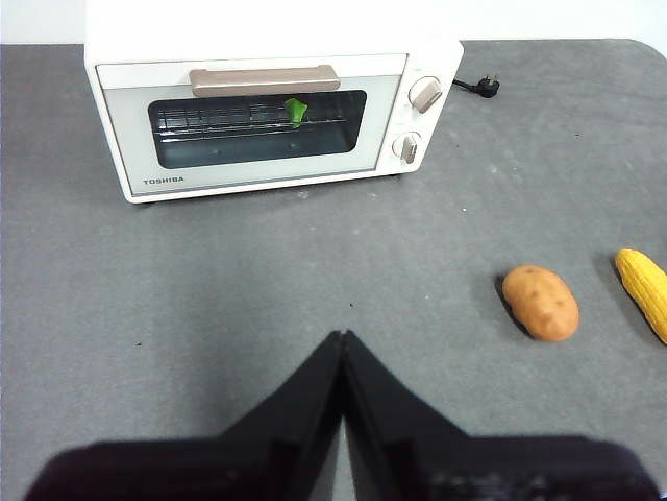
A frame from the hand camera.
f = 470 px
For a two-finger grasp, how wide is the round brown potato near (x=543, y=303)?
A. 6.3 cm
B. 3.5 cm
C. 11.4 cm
A.
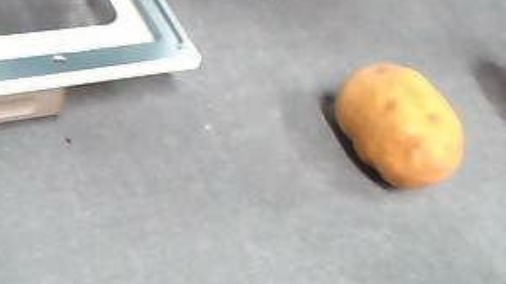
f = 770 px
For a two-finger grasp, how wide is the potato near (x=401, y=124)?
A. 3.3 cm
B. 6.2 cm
B.
